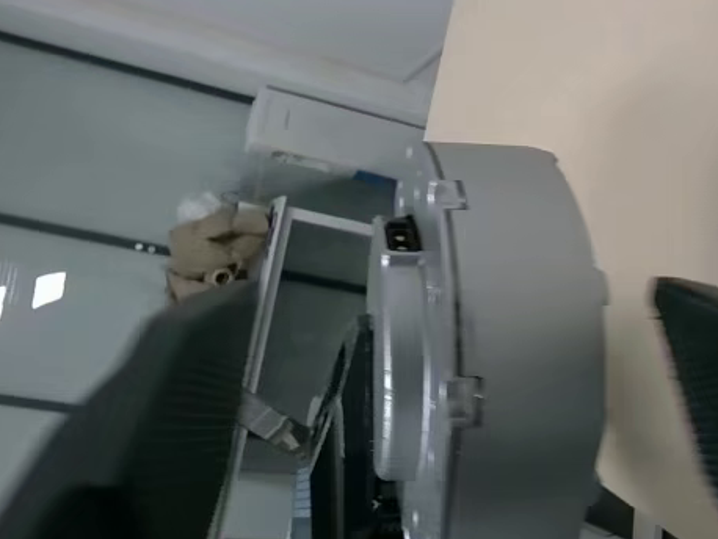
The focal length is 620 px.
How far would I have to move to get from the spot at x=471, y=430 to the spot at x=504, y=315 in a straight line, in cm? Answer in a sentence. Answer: The distance of the spot at x=471, y=430 from the spot at x=504, y=315 is about 1.6 centimetres.
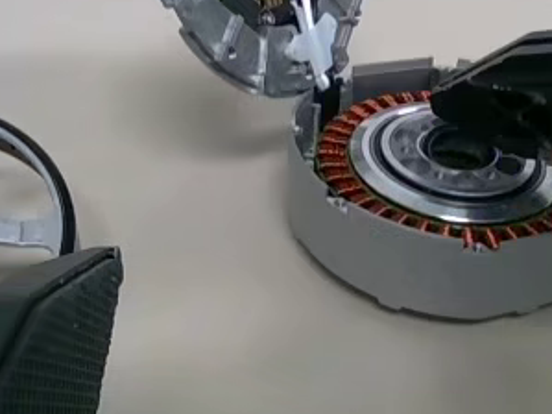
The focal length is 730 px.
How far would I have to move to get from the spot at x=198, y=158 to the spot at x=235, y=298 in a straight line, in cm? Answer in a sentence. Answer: The distance of the spot at x=198, y=158 from the spot at x=235, y=298 is about 6.4 centimetres.
